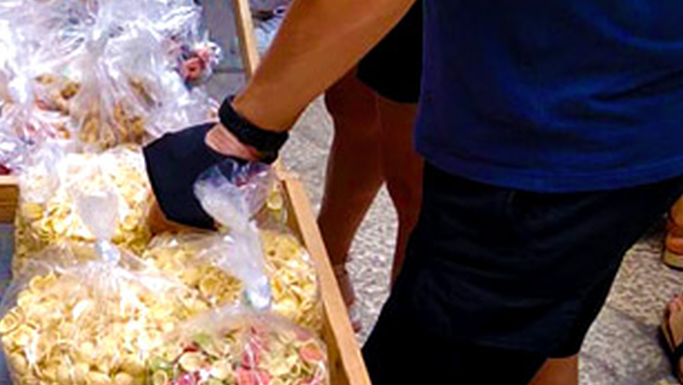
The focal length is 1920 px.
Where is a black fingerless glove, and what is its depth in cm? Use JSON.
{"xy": [183, 172], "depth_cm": 185.0}
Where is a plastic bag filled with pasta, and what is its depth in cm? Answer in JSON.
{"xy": [241, 377], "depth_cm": 176.5}
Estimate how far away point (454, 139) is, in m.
1.79
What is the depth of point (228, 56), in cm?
235.2
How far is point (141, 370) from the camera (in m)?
1.79
